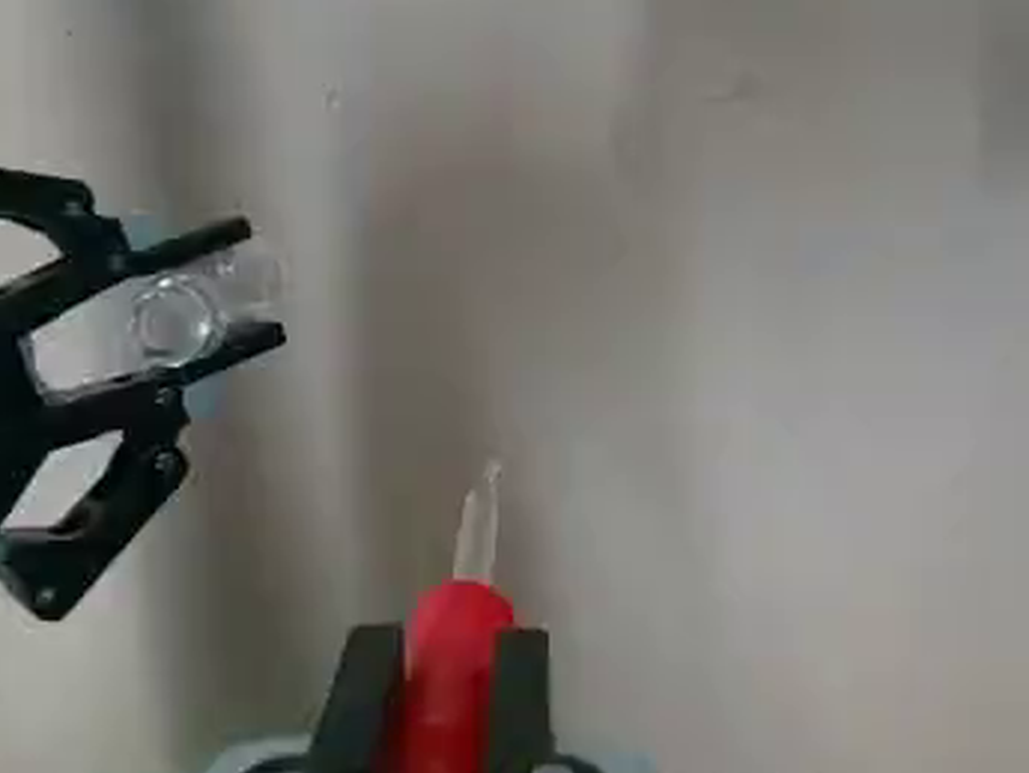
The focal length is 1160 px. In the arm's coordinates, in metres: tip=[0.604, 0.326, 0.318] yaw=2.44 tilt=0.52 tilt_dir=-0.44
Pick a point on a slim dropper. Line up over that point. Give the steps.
Slim dropper: pixel (445, 708)
Spot straight below the gripper: (912, 243)
Offset right in the picture ≈ 0.007 m (as if seen from straight overhead; perspective puts the point's pixel left of the landing spot)
Offset up in the picture ≈ 0.006 m (as if seen from straight overhead; perspective puts the point's pixel below the landing spot)
Picture right, in the arm's axes = (cos(yaw), sin(yaw)) = (cos(2.44), sin(2.44)) = (-0.764, 0.645)
Picture up, in the arm's axes = (-sin(yaw), cos(yaw)) = (-0.645, -0.764)
Move = offset right × picture right + offset up × picture up = 0.007 × (-0.764, 0.645) + 0.006 × (-0.645, -0.764) = (-0.009, 0.000) m
Target = tip + move = (0.604, 0.326) + (-0.009, 0.000) = (0.595, 0.326) m
Distance to move = √((-0.009)² + 0.000²) = 0.009 m
Already lined up (within 0.02 m)? 0.009 < 0.02, so yes
